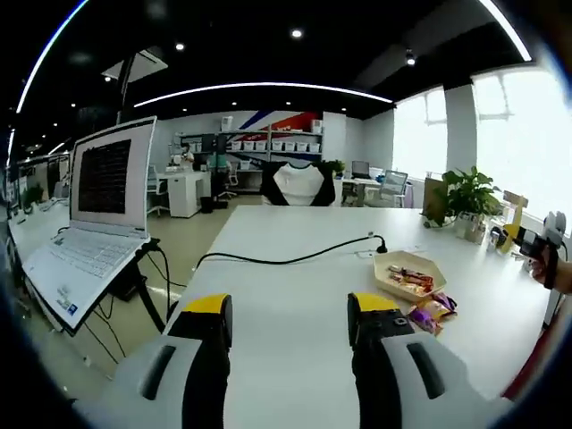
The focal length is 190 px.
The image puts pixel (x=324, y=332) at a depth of 0.26 m.
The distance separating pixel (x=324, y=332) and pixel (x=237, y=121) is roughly 5.45 m.
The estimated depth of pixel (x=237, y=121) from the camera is 4.69 m.
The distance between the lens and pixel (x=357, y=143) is 4.93 m.
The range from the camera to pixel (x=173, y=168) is 3.11 m.
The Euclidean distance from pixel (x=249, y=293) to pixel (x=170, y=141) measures 5.89 m.
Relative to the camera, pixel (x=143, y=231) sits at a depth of 0.27 m.
